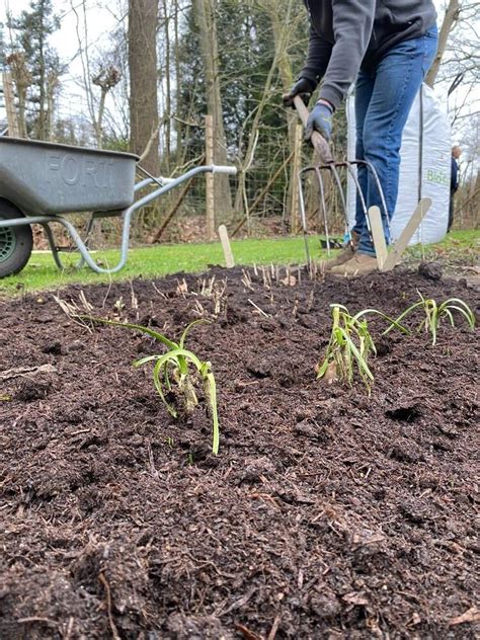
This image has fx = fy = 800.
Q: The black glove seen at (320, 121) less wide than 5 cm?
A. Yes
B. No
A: B. No
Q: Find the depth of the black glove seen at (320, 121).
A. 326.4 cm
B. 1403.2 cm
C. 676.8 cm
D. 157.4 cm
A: A. 326.4 cm
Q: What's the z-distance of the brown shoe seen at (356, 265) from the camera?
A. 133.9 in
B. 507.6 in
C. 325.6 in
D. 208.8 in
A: A. 133.9 in
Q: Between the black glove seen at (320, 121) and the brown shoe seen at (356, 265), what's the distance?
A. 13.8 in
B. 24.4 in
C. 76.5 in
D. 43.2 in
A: B. 24.4 in
